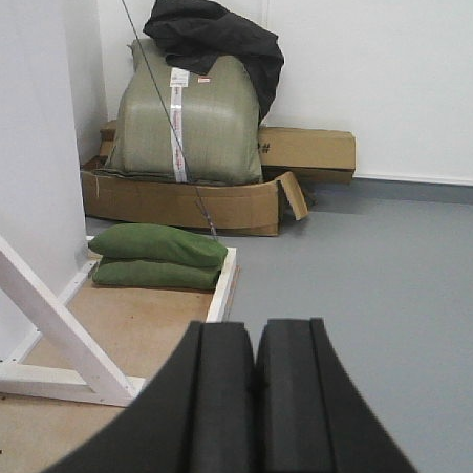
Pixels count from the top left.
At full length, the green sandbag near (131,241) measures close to 45.6 cm.
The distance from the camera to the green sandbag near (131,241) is 178.6 cm.
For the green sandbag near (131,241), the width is 11.7 cm.
